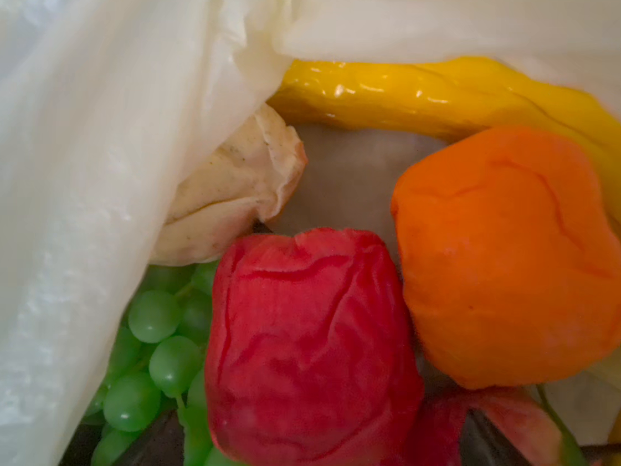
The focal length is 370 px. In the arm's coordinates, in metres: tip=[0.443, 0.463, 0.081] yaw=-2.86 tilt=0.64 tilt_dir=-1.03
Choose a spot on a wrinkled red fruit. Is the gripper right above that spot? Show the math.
Wrinkled red fruit: at (316, 390)
Going straight down, the gripper lands at: (322, 425)
Gap right in the image ≈ 0.000 m
Gap up in the image ≈ 0.010 m
Image right, in the arm's axes = (cos(yaw), sin(yaw)) = (cos(-2.86), sin(-2.86)) = (-0.961, -0.278)
Image up, in the arm's axes = (-sin(yaw), cos(yaw)) = (0.278, -0.961)
Move = gap right * image right + gap up * image up = 0.000 * (-0.961, -0.278) + 0.010 * (0.278, -0.961) = (0.003, -0.010) m
Target = tip + move = (0.443, 0.463) + (0.003, -0.010) = (0.446, 0.453) m
Distance to move = sqrt(0.003^2 + (-0.010)^2) = 0.010 m
Lined up (within 0.02 m)? 0.010 < 0.02, so yes
